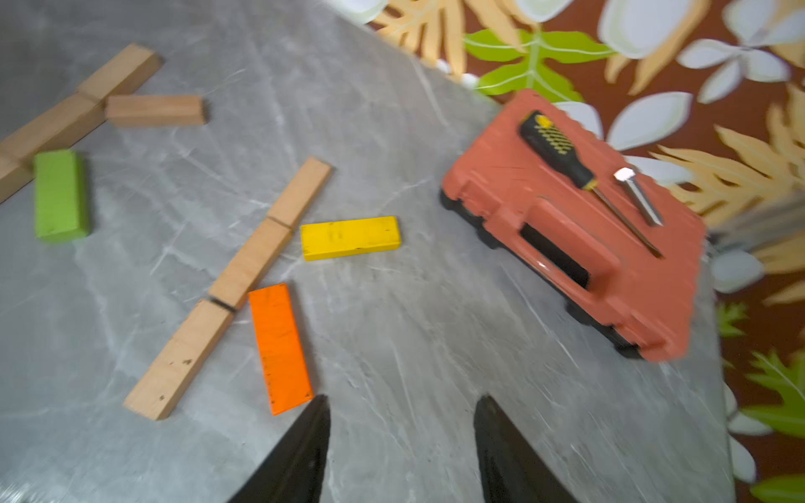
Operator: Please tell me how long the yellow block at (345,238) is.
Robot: 3.6 inches.
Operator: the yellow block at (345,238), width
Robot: Roughly 1.3 inches.
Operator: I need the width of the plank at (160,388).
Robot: It measures about 1.1 inches.
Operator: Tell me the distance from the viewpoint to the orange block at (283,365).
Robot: Estimated at 8.5 inches.
